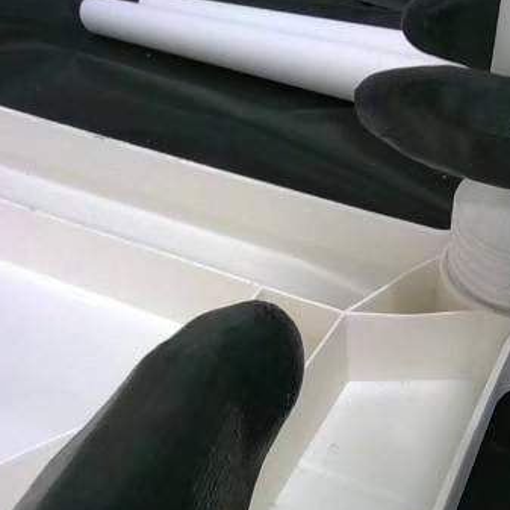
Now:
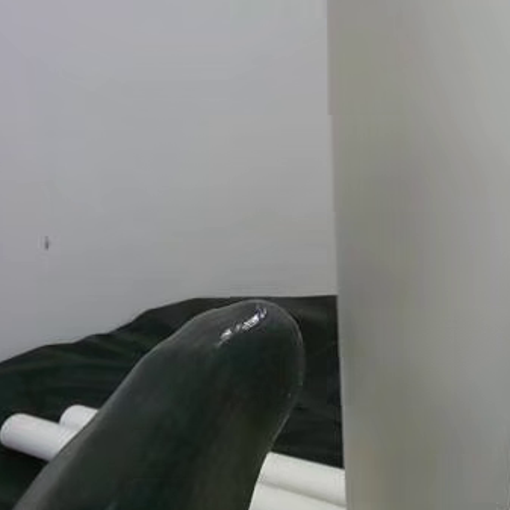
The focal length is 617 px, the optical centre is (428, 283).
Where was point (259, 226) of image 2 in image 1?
out of view
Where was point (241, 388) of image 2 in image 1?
on the gripper
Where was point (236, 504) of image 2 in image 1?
on the gripper
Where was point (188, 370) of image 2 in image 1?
on the gripper
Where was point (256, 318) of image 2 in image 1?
on the gripper
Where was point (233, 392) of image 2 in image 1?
on the gripper
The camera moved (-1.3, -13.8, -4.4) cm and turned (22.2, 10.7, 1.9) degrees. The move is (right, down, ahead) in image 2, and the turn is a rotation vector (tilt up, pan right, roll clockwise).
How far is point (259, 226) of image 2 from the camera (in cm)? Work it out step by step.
In image 1: out of view, so can't triangulate
Depth by eye ≈ 80.2 cm
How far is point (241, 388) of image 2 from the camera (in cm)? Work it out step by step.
In image 1: it moves with the camera, so can't triangulate
Depth by eye ≈ 7.6 cm
